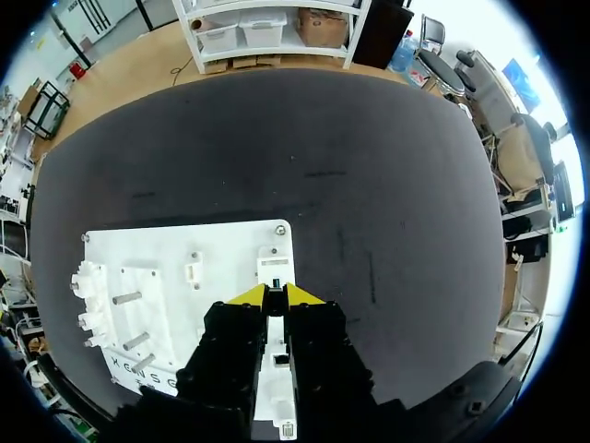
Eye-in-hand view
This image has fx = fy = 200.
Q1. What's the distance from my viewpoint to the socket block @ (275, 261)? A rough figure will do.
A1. The depth is 16 centimetres.

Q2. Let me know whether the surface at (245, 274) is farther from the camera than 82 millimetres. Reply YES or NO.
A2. YES

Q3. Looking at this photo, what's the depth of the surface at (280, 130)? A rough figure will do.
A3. Somewhere near 21 centimetres.

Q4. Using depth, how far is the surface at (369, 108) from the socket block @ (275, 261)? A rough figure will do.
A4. Around 23 centimetres, point to point.

